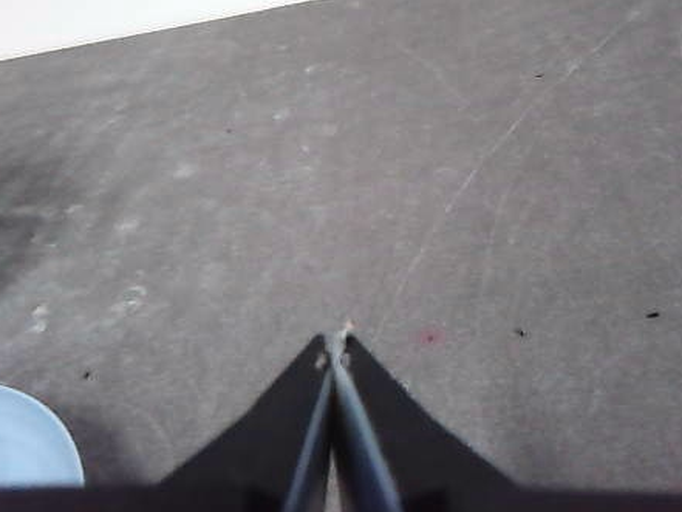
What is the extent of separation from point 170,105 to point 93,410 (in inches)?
12.61

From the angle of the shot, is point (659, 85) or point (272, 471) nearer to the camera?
point (272, 471)

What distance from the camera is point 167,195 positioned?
44.4 centimetres

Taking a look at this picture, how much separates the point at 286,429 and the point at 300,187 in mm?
331

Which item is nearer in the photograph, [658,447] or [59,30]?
[658,447]

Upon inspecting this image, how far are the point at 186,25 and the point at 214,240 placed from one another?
1.409ft

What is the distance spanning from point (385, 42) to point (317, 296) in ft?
1.05

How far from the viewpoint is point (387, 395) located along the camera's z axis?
0.10 m

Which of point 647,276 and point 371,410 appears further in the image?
point 647,276

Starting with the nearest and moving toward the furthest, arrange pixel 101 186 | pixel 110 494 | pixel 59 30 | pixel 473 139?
pixel 110 494 → pixel 473 139 → pixel 101 186 → pixel 59 30

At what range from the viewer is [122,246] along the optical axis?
1.330 ft

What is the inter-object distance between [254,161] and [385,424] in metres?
0.38

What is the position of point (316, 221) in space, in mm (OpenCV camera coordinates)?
(-14, -19, 385)

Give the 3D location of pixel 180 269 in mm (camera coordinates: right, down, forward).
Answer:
(-86, 7, 375)

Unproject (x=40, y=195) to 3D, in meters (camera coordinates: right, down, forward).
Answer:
(-0.207, -0.042, 0.480)

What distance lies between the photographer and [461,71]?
0.50m

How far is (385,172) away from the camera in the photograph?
1.347ft

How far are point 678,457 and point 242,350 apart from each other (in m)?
0.18

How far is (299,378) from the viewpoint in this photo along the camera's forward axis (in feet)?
0.36

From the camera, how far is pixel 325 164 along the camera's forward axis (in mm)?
434

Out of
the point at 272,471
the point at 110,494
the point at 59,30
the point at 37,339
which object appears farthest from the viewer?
the point at 59,30

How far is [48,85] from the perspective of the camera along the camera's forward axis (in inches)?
26.10

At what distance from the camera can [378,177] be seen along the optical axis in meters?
0.41
